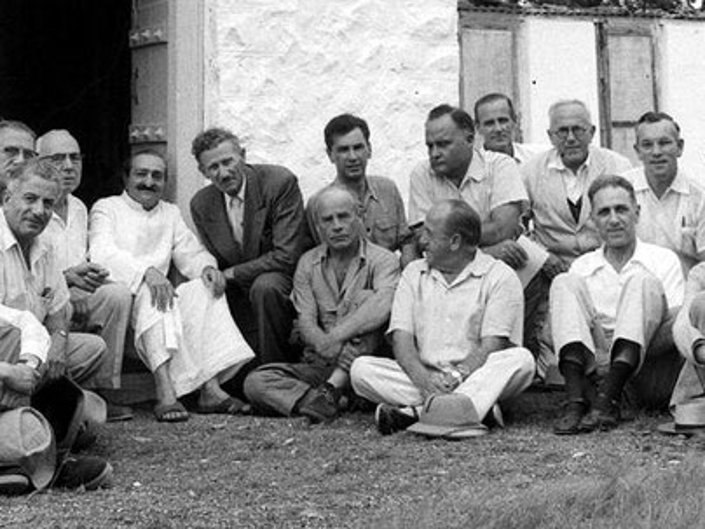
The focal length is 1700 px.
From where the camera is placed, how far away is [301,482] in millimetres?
5565

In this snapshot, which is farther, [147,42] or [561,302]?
[147,42]

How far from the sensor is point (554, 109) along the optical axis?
7.70 m

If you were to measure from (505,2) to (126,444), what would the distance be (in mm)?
5608

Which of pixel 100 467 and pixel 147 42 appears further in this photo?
pixel 147 42

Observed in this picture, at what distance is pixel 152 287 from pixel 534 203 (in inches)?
70.1

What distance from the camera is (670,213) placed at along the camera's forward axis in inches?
287

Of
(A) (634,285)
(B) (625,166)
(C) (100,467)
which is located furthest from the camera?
(B) (625,166)

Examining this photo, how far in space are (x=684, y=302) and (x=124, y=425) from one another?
2226 millimetres

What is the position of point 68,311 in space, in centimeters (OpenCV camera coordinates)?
(-105, 17, 625)

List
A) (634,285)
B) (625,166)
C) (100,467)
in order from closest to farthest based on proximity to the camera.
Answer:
(100,467)
(634,285)
(625,166)

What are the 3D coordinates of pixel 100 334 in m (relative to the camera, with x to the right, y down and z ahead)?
(-1.01, 0.28, 6.78)

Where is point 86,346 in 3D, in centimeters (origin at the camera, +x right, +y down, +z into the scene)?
(-98, 30, 625)

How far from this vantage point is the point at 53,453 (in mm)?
5371

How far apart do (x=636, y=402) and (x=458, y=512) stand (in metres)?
2.27

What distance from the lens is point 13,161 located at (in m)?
6.72

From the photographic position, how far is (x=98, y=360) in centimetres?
629

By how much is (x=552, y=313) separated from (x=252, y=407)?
131cm

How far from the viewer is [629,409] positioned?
6886 mm

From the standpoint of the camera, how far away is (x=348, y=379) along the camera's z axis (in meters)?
6.86

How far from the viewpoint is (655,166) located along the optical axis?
288 inches

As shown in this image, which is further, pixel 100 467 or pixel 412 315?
pixel 412 315

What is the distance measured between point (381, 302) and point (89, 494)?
6.32 ft
